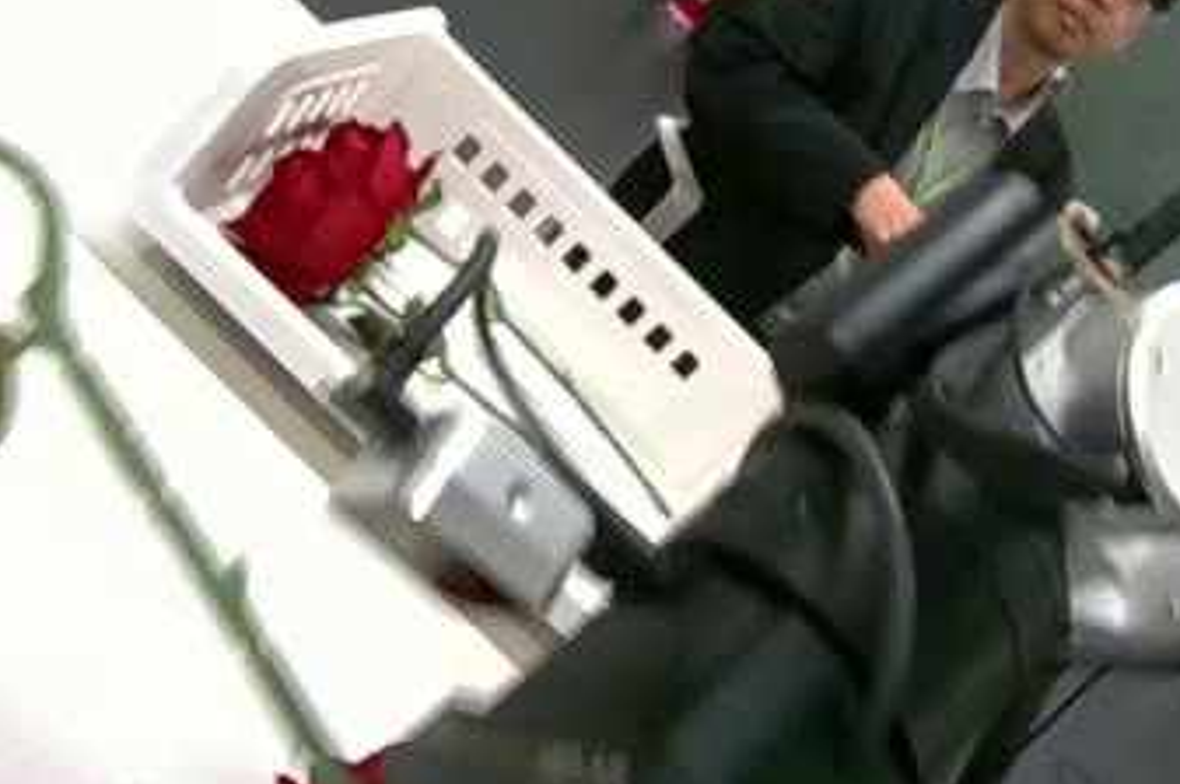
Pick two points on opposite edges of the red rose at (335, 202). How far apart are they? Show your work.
Physical span ≈ 8.1 cm
Edge pixels: (285, 152), (384, 251)
Span in pixels = √((384 − 285)² + (251 − 152)²) = 140 px
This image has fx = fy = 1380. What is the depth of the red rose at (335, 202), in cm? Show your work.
Depth = focal length × physical span / span in pixels = 1380 × 8.1 / 140 = 79.8 cm
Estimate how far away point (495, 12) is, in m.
4.181
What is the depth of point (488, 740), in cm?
26.6
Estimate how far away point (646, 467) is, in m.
0.891
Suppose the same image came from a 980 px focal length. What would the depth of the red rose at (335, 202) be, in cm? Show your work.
Depth = focal length × physical span / span in pixels = 980 × 8.1 / 140 = 56.7 cm
